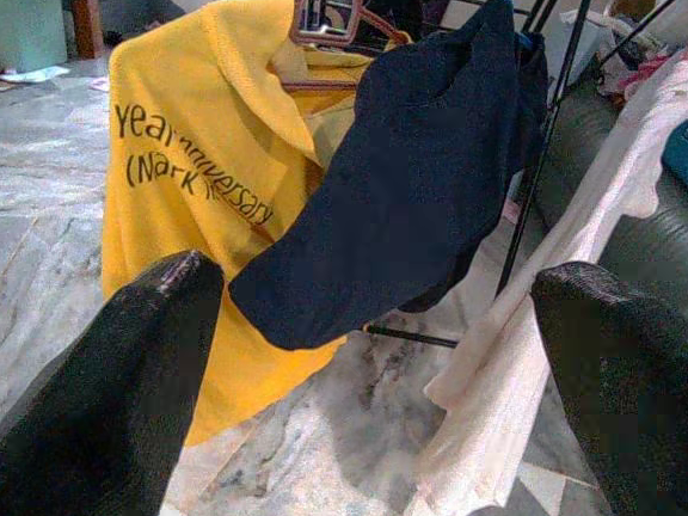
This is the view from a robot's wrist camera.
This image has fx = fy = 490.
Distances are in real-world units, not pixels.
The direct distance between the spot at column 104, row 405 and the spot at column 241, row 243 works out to 39.4 centimetres.
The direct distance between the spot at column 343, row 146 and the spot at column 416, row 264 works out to 14.1 centimetres.
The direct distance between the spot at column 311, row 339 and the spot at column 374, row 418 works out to 62.1 centimetres.
